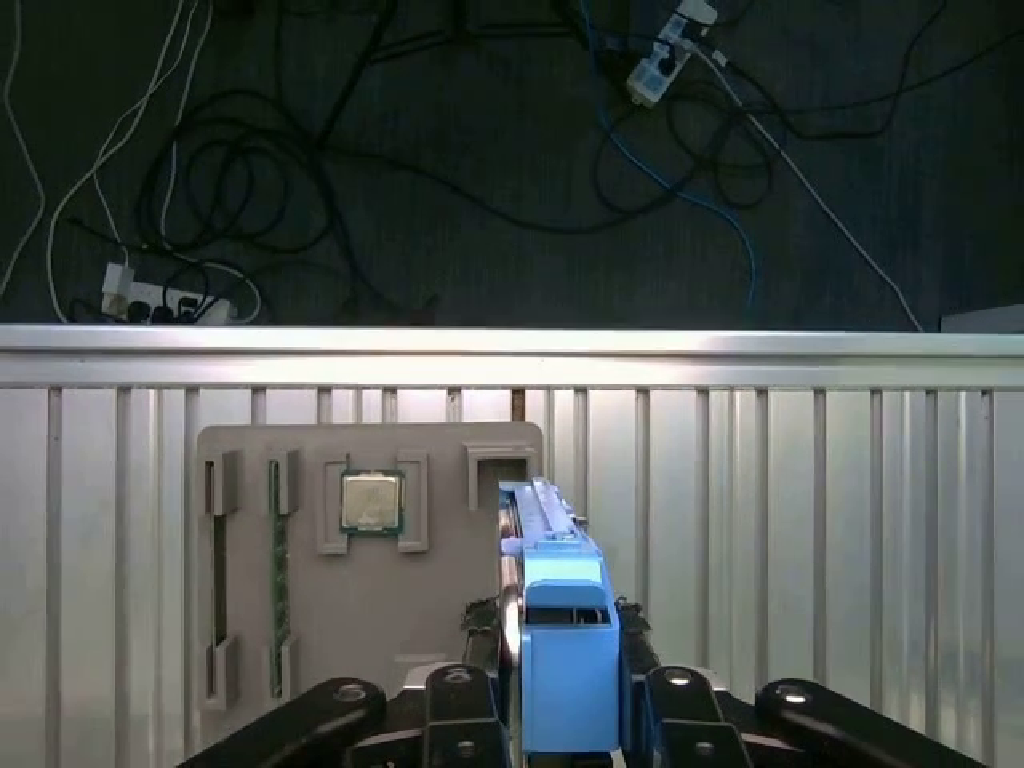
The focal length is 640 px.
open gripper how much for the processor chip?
3.4 centimetres wide.
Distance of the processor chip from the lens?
36.9 centimetres, roughly.
